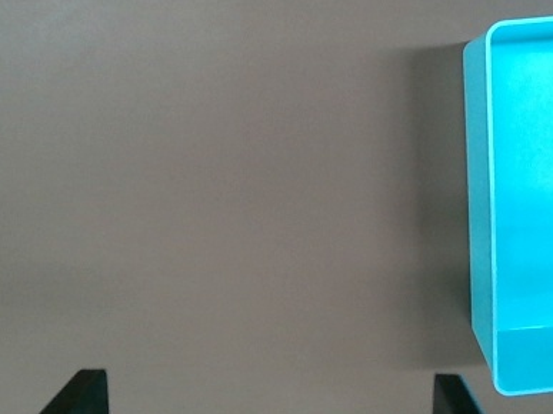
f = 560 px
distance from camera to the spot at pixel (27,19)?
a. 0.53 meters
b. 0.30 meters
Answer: a
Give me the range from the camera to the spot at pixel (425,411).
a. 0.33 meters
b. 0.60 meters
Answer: b
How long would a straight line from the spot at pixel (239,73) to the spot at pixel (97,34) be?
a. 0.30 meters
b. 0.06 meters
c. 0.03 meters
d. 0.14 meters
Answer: d
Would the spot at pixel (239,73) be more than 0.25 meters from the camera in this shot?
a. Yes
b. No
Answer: a
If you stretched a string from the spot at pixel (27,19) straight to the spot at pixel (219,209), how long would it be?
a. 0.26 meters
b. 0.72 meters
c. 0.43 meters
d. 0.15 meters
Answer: a
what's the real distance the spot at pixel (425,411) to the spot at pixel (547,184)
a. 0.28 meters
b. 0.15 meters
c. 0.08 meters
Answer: a
